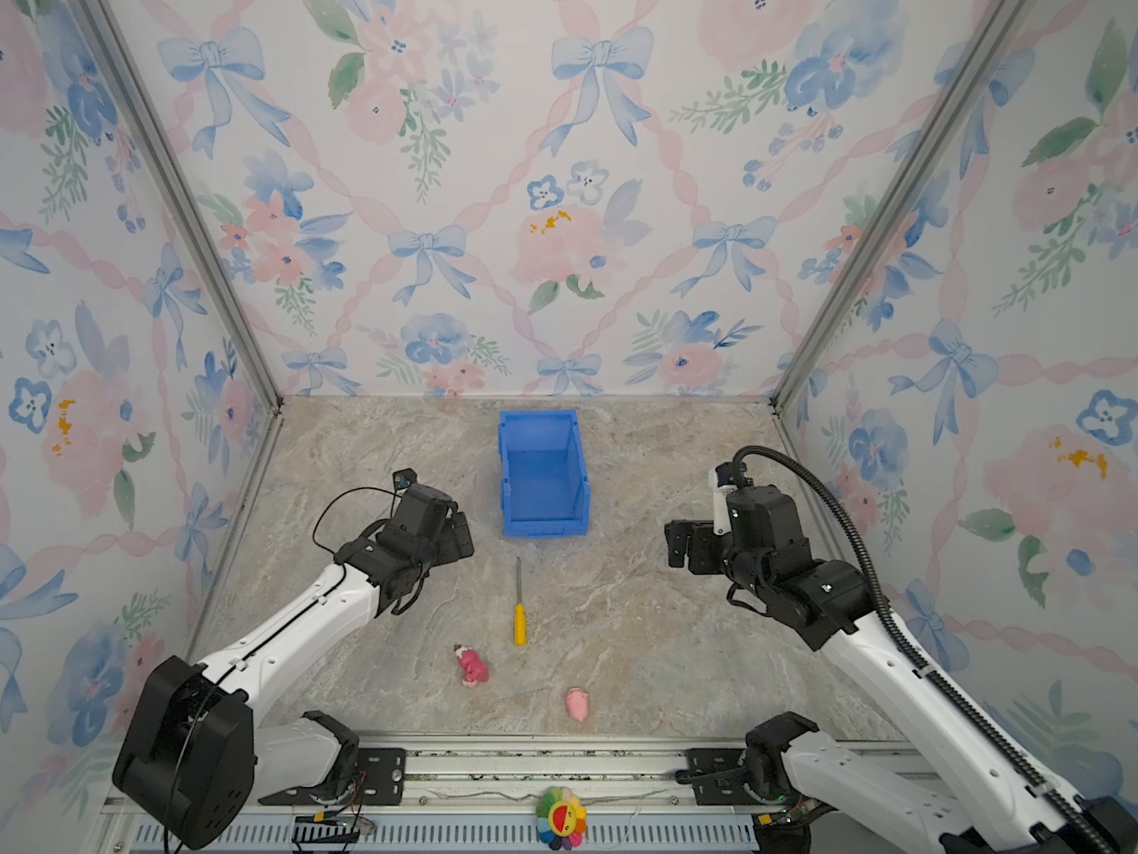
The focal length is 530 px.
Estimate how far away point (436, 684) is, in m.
0.840
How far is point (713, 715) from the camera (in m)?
0.811
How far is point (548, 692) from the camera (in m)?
0.832
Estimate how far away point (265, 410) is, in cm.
124.9
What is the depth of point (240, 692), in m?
0.431
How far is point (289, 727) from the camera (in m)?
0.607
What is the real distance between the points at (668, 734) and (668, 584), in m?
0.245
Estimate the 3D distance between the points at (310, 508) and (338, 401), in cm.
29.4
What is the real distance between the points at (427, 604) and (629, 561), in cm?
37.2
